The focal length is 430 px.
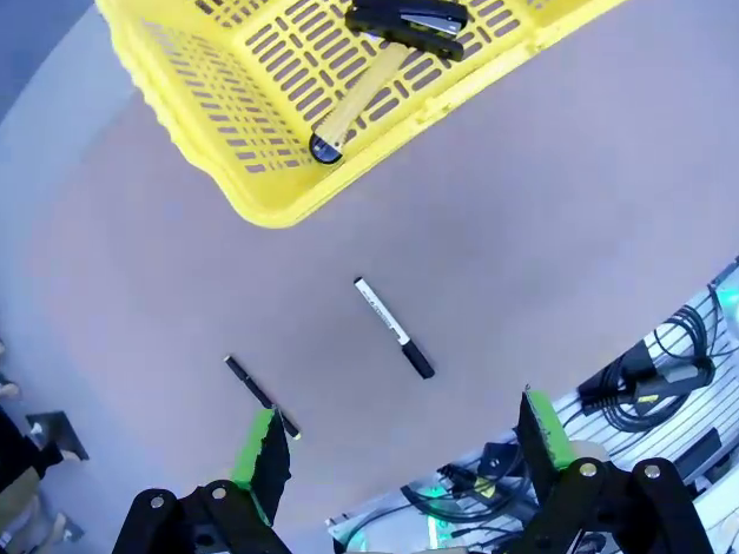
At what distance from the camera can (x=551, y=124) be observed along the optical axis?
0.402 meters

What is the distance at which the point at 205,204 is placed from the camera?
17.66 inches

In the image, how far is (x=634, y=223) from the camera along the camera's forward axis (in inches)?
16.38

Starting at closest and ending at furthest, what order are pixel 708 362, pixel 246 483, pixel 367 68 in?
pixel 246 483
pixel 367 68
pixel 708 362

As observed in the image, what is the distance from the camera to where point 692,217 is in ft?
1.334

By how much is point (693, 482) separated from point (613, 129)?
0.781m

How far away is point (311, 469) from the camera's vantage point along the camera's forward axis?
0.516m

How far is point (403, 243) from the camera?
0.442 metres

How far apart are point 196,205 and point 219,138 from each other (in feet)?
0.683

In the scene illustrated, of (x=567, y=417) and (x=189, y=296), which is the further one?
(x=567, y=417)

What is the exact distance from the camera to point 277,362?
0.484 m

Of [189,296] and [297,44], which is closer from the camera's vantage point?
[297,44]

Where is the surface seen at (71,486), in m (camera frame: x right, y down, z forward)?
(-1.696, 1.181, 1.788)

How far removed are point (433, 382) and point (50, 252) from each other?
0.543 metres

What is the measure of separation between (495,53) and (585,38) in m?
0.114

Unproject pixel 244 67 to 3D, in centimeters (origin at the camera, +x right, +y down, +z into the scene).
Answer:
(-13.0, -21.7, 39.5)

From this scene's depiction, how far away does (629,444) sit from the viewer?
0.636 meters

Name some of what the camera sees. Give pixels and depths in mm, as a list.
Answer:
- knife (355, 99): 397 mm
